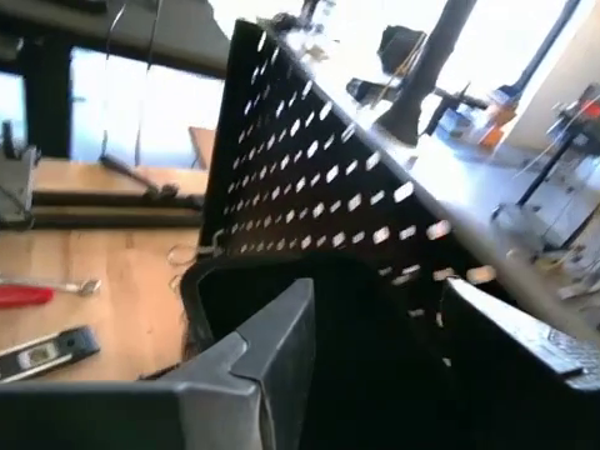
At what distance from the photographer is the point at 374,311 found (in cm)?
16.9

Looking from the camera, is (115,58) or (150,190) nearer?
(150,190)

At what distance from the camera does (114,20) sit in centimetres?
84.6

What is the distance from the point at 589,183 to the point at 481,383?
4.390 meters

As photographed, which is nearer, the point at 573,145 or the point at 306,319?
the point at 306,319

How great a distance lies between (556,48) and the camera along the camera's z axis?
4.078 metres

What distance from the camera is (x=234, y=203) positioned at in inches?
13.93

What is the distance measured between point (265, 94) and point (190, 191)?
21.42 inches

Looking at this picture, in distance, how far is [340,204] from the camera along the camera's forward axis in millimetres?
217

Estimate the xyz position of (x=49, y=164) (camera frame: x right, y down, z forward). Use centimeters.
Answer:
(-43.6, -10.6, 75.5)

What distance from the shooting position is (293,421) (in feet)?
0.263

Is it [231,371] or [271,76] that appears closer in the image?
[231,371]

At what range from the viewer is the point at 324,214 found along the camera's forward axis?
0.232 metres

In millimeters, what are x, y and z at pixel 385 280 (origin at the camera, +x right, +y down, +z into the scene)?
(39, 25, 181)

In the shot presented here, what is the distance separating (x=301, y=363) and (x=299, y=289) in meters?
0.018

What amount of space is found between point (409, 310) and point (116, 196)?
0.659 meters

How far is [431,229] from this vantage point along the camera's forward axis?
15.9cm

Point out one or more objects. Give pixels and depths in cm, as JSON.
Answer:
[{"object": "bin", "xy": [361, 326], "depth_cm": 16.2}]
